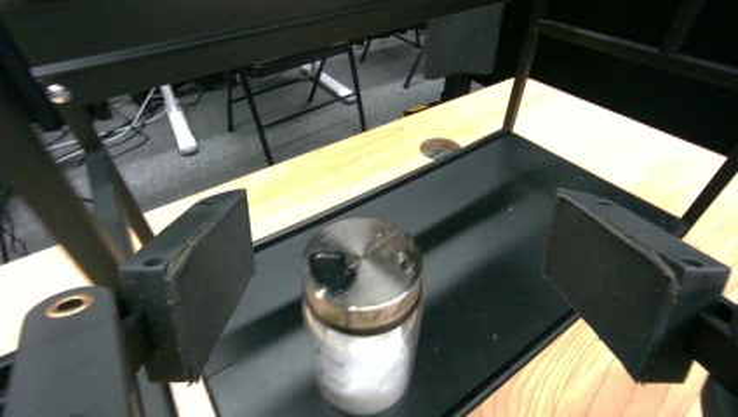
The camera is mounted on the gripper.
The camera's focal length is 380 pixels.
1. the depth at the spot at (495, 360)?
21.5 cm
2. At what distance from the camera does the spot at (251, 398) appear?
20.7 cm
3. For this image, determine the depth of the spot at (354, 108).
191.4 cm
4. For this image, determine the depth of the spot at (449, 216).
30.8 cm
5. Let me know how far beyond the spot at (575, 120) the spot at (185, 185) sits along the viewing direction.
100.0 cm
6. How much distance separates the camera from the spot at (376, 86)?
212.8 cm
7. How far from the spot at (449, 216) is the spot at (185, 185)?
137.5 cm
